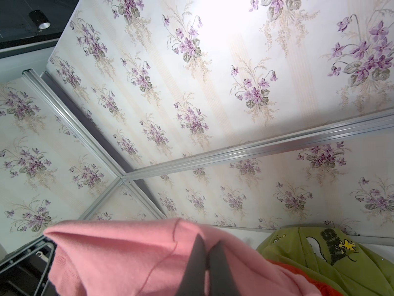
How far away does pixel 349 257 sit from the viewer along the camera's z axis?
0.422 metres

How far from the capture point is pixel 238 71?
1.373ft

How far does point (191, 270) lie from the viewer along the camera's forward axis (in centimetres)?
6.7

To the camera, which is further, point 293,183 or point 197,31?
point 293,183

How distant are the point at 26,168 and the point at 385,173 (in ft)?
3.783

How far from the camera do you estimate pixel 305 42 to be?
0.323 meters

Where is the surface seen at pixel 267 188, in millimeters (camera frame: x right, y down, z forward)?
(261, 138, 599)

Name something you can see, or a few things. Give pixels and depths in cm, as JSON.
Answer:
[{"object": "printed olive-green cloth", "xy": [324, 258], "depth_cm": 46.4}]

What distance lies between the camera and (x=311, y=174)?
1.602 ft

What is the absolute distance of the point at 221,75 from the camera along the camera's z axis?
0.446m

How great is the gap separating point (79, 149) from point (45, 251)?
743 millimetres

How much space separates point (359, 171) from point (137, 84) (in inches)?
28.18

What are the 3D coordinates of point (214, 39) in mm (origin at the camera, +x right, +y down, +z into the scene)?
(45, -247, 402)

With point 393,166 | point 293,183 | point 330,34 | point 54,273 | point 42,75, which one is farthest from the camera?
point 42,75

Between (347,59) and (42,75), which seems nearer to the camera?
(347,59)

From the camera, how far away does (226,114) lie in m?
0.509

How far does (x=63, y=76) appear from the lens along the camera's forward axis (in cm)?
73.4

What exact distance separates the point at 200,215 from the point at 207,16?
0.798 metres
